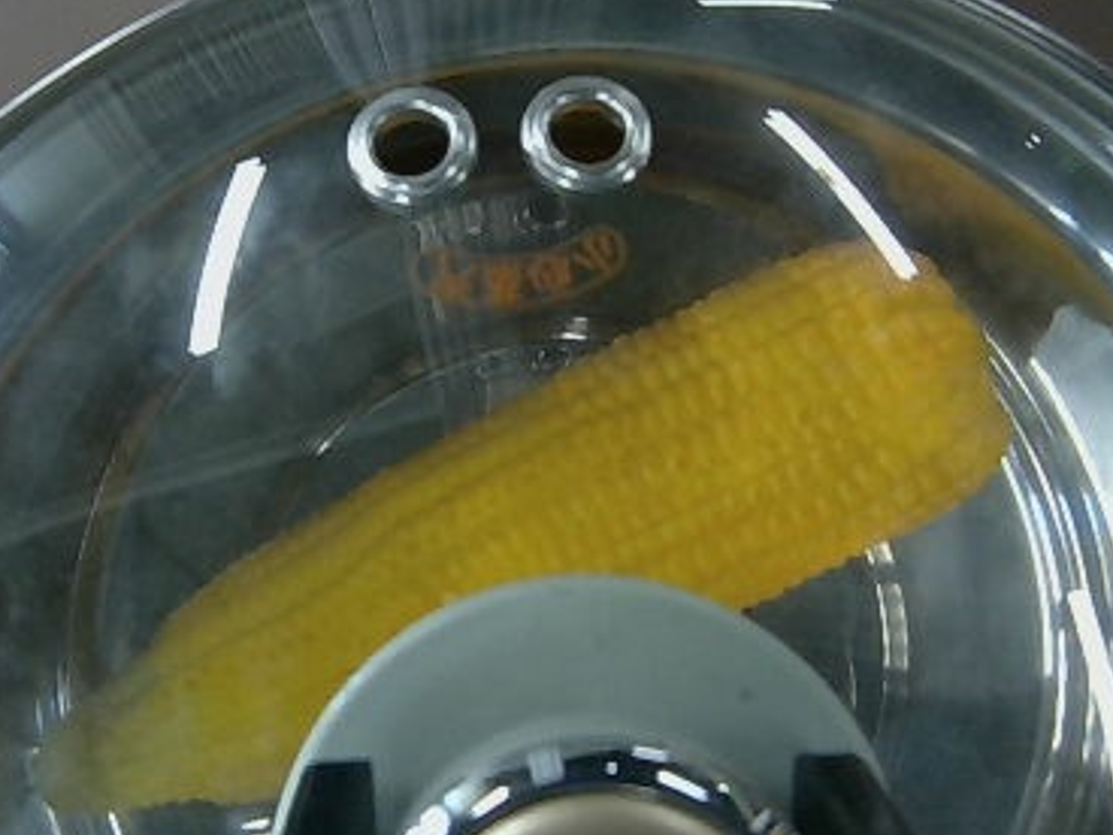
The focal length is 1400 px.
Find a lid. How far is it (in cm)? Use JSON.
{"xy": [182, 301], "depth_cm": 22.9}
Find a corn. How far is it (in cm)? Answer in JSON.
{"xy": [793, 422], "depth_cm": 22.3}
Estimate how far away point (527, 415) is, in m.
0.23
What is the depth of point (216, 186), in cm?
21.4
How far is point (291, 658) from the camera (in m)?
0.23
